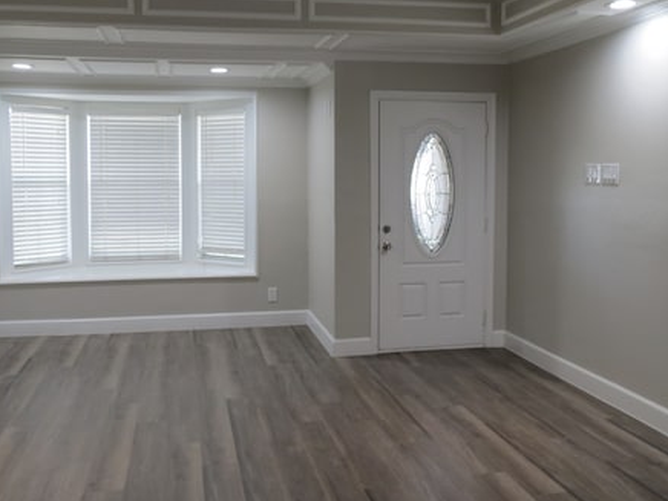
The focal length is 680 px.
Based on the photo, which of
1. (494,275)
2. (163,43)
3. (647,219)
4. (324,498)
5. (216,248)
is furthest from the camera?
(216,248)

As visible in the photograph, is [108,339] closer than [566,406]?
No

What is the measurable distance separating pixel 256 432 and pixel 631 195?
2563mm

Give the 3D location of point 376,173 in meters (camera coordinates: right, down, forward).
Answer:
(0.32, -0.59, 5.20)

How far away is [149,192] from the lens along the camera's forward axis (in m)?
6.42

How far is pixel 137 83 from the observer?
231 inches

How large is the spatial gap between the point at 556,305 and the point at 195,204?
347cm

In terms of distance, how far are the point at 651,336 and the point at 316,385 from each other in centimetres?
211

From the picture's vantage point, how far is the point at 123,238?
254 inches

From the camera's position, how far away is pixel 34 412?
4.17 m

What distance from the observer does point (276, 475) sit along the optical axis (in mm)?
3360

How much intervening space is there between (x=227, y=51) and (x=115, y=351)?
8.36 ft

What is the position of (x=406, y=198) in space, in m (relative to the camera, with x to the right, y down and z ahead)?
(0.57, -0.41, 5.28)

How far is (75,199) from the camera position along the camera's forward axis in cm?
630

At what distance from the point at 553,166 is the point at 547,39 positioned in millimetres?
875

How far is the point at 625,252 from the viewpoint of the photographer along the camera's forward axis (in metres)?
4.07

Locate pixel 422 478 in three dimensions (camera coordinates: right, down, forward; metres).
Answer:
(0.42, 1.09, 3.33)

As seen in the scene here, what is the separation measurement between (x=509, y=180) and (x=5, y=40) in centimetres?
380

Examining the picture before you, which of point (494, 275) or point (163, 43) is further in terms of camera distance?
point (494, 275)

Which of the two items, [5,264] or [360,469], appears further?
[5,264]

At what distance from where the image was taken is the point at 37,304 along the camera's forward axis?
19.5 ft

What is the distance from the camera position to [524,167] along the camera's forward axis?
17.0 feet

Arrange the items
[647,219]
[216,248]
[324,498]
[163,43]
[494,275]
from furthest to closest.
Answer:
[216,248], [494,275], [163,43], [647,219], [324,498]
